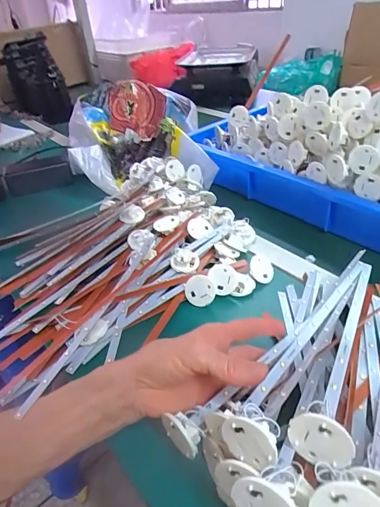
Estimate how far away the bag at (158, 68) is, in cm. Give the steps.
Opposite edges: (129, 65), (194, 48)
Actual size ≈ 27.2 cm
Apparent size = √((194 − 129)² + (65 − 48)²) = 67 px
Focal length ≈ 350 px
Depth = focal length × actual size ÷ apparent size = 350 × 27.2 ÷ 67 = 142.1 cm
